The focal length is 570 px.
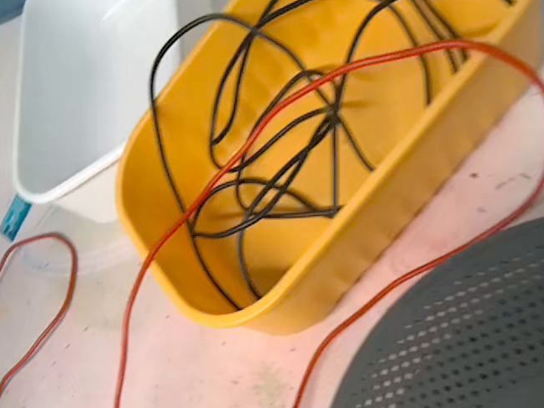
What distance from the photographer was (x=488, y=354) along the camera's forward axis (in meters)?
0.20

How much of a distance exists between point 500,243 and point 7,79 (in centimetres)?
61.2

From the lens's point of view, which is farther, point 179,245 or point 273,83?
point 273,83

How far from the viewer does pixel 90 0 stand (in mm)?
575

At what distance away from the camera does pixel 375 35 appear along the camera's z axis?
37.8 cm

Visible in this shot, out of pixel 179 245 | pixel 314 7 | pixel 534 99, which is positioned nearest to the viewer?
pixel 534 99

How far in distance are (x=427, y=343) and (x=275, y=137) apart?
8.15 inches

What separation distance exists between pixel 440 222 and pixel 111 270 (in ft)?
0.85

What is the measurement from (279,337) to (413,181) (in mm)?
118

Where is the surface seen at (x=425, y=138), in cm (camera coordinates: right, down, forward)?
(7.1, -2.6, 26.5)

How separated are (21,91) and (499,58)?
14.92 inches

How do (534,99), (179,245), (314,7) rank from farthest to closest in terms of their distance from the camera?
1. (314,7)
2. (179,245)
3. (534,99)

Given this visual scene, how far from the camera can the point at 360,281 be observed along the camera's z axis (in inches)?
12.47

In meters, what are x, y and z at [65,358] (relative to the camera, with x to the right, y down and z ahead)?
(-0.159, 0.115, 0.436)

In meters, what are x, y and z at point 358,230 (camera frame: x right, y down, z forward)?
(0.043, 0.014, 0.278)

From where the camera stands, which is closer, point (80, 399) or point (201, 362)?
point (201, 362)

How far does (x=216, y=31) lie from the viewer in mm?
368

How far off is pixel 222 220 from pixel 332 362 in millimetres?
121

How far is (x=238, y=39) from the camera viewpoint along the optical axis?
0.38 metres

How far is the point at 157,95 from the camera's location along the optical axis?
0.38 meters

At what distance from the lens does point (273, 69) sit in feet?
1.29

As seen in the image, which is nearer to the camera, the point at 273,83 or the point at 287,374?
the point at 287,374

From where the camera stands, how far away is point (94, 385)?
0.41 meters
